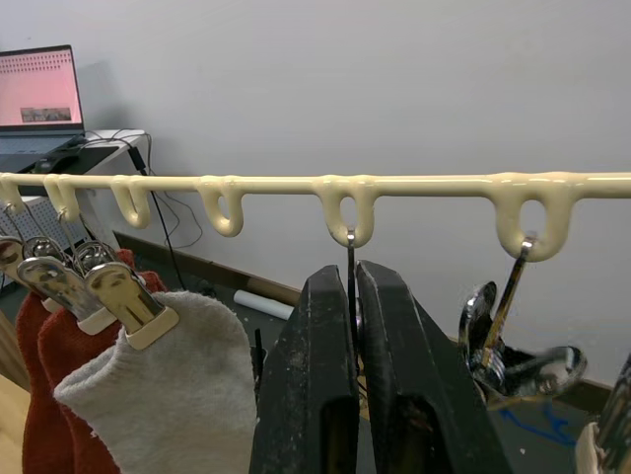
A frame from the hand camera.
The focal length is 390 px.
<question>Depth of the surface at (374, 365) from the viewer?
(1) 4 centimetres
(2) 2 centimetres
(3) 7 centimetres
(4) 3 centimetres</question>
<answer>(3) 7 centimetres</answer>
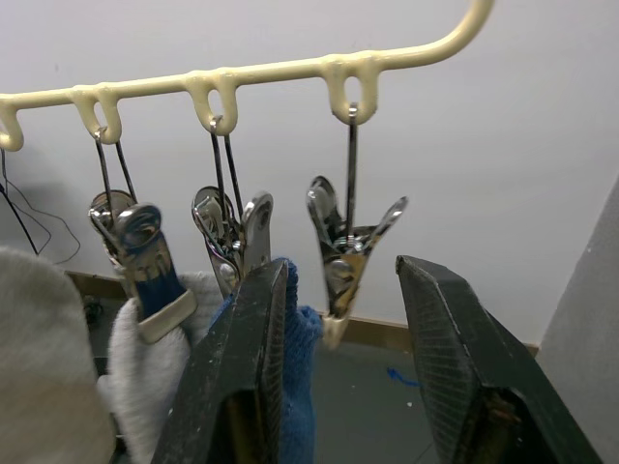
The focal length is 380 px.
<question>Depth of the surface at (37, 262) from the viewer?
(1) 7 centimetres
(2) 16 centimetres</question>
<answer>(2) 16 centimetres</answer>
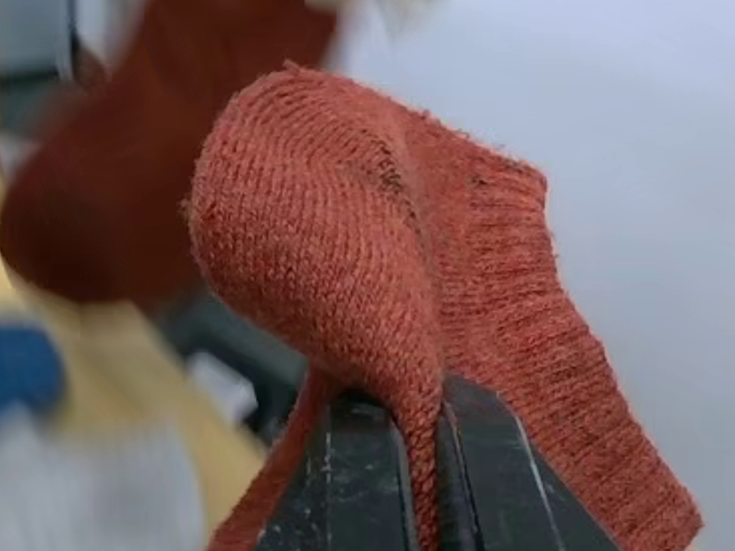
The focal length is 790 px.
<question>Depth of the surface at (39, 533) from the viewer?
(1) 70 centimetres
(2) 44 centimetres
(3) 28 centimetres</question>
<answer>(3) 28 centimetres</answer>
